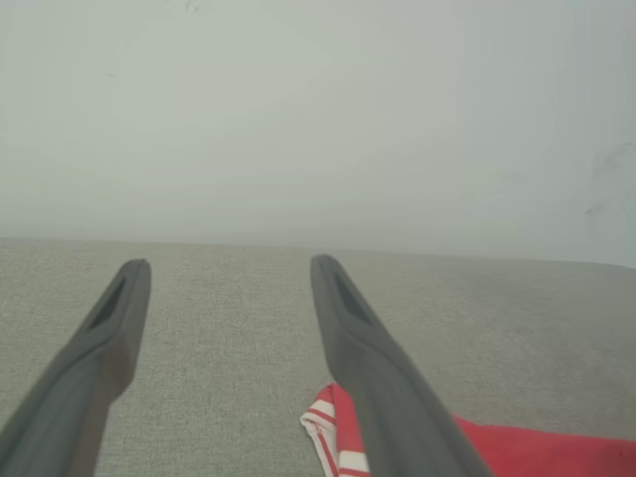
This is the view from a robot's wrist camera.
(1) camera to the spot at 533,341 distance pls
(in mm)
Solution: 409 mm
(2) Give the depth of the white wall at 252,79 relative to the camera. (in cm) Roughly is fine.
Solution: 57 cm
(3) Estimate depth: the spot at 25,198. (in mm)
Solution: 560 mm
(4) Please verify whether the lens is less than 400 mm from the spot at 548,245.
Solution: no
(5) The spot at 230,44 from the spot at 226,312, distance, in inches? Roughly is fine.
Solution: 15 in
